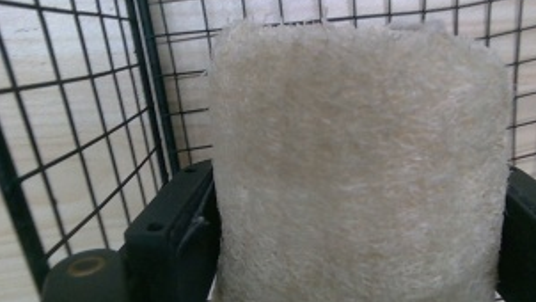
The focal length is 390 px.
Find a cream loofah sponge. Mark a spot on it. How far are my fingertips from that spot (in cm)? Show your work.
Where the fingertips would meet: pixel (341, 185), depth ~ 11.4 cm
Cream loofah sponge: pixel (362, 112), depth ~ 6.2 cm
Forward = object depth - fingertip depth = 6.2 - 11.4 = -5.2 cm
Right of the fingertips ~ -0.1 cm
Down from the fingertips ~ -1.5 cm
Distance = sqrt(forward**2 + right**2 + down**2) = sqrt((-5.2)**2 + (-0.1)**2 + (-1.5)**2) = 5.4 cm
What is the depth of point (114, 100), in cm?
13.4
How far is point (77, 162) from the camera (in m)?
0.138
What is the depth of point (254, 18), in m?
0.132
